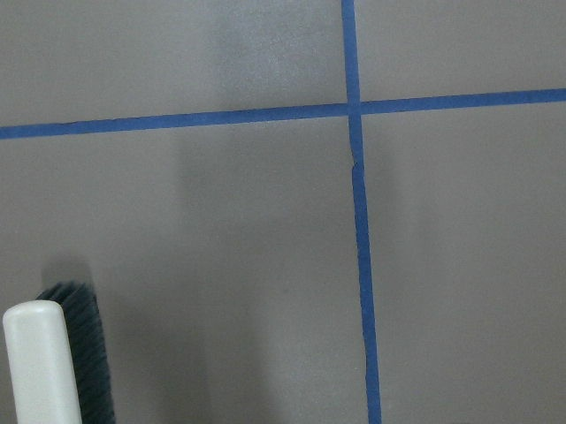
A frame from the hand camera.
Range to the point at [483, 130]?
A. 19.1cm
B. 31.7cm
B.
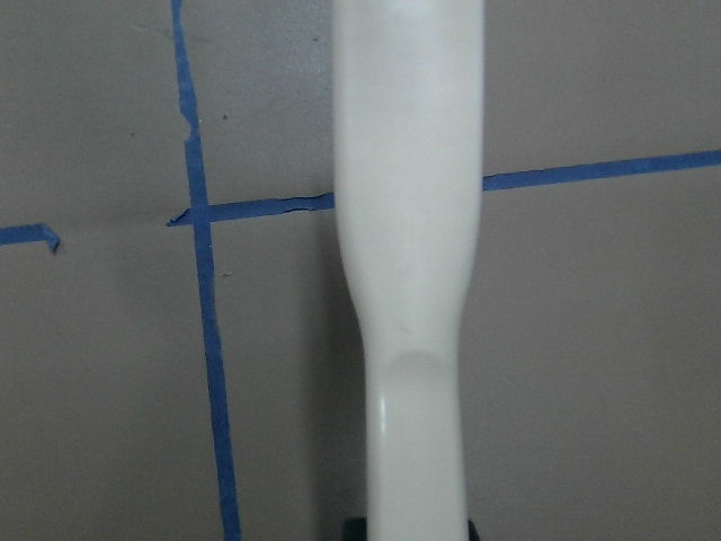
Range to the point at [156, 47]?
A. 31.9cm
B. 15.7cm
A.
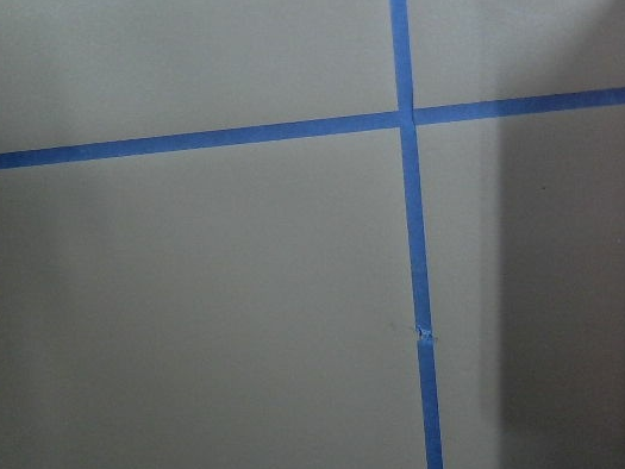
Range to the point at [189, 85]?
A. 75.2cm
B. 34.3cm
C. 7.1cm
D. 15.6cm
B.
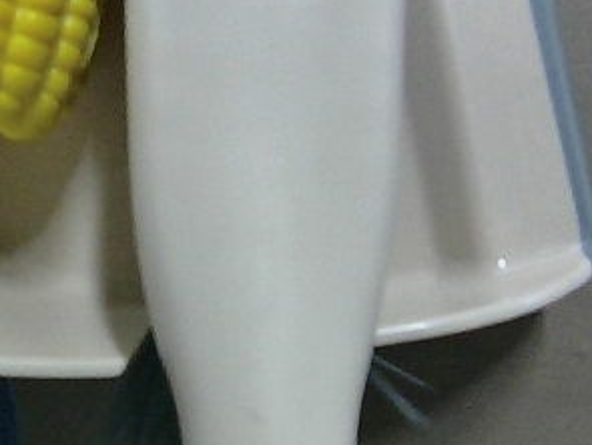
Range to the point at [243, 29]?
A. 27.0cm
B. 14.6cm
B.
